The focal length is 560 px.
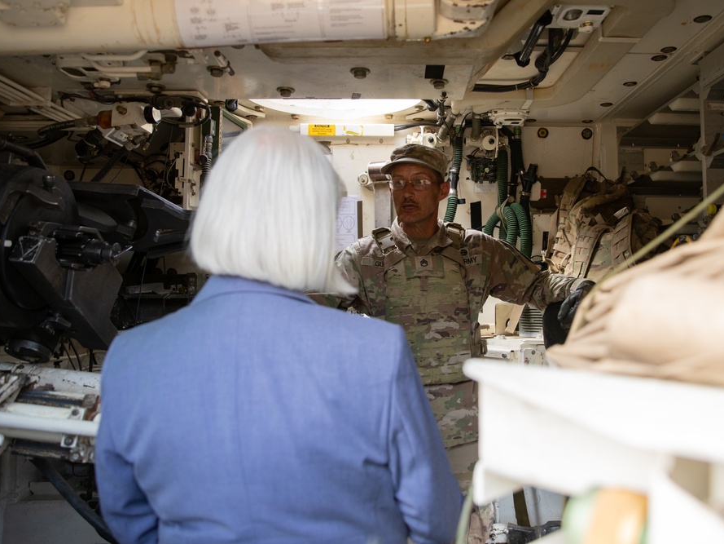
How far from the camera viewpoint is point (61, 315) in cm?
228

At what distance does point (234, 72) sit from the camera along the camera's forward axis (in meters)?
2.70

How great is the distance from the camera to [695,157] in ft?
10.6

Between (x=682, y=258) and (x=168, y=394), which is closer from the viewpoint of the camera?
(x=682, y=258)

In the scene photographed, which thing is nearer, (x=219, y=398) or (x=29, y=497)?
(x=219, y=398)

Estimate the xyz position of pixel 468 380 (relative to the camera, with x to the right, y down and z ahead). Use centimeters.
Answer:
(62, 63, 321)

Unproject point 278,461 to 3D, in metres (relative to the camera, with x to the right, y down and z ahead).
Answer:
(-0.18, 0.41, 1.22)

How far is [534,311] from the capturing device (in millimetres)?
4244

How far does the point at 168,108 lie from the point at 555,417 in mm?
2703

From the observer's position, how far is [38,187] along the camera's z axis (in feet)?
6.95

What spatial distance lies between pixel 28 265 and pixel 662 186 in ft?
13.6

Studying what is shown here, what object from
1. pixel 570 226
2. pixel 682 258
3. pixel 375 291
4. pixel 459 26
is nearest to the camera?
pixel 682 258

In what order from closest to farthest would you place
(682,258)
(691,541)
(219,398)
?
(691,541) → (682,258) → (219,398)

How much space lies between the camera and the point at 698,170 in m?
3.51

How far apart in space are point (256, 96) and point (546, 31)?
1550 mm

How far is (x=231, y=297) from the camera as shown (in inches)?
50.3

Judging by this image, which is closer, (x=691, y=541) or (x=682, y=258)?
(x=691, y=541)

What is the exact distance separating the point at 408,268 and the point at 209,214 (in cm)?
208

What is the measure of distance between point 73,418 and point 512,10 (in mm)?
2275

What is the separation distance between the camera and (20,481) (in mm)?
3407

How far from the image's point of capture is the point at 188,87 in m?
2.85

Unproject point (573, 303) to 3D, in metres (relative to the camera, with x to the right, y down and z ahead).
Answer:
(1.00, 0.15, 2.62)

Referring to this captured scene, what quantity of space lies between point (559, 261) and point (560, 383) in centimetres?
365
